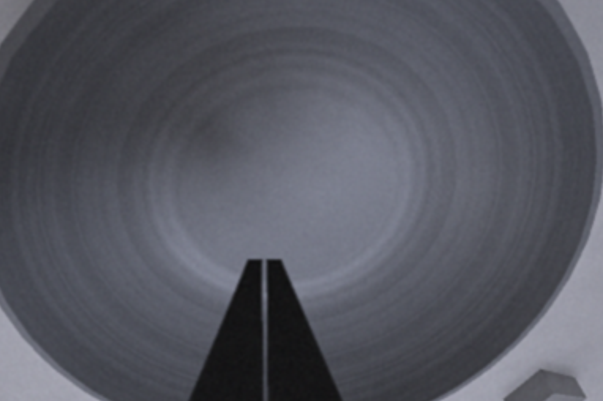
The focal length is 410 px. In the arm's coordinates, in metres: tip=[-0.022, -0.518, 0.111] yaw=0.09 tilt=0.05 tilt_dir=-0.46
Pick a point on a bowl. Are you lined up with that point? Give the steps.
Bowl: pixel (291, 139)
Where the gripper would land: (258, 192)
Error right in the picture ≈ 0.008 m
Error up in the picture ≈ 0.015 m
Picture right, in the arm's axes = (cos(yaw), sin(yaw)) = (cos(0.09), sin(0.09)) = (0.996, 0.090)
Picture up, in the arm's axes = (-sin(yaw), cos(yaw)) = (-0.090, 0.996)
Move = error right * picture right + error up * picture up = 0.008 * (0.996, 0.090) + 0.015 * (-0.090, 0.996) = (0.007, 0.016) m
Goal = tip + move = (-0.022, -0.518) + (0.007, 0.016) = (-0.015, -0.502) m
Distance to move = sqrt(0.007^2 + 0.016^2) = 0.017 m
Lined up (within 0.02 m)? 0.017 < 0.02, so yes
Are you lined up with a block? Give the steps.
Block: pixel (543, 398)
Where the gripper would land: (258, 192)
Error right in the picture ≈ 0.157 m
Error up in the picture ≈ -0.138 m
Picture right, in the arm's axes = (cos(yaw), sin(yaw)) = (cos(0.09), sin(0.09)) = (0.996, 0.090)
Picture up, in the arm's axes = (-sin(yaw), cos(yaw)) = (-0.090, 0.996)
Move = error right * picture right + error up * picture up = 0.157 * (0.996, 0.090) + (-0.138) * (-0.090, 0.996) = (0.169, -0.123) m
Goal = tip + move = (-0.022, -0.518) + (0.169, -0.123) = (0.147, -0.641) m
Distance to move = sqrt(0.169^2 + (-0.123)^2) = 0.209 m
Lined up (within 0.02 m)? 0.209 >= 0.02, so no
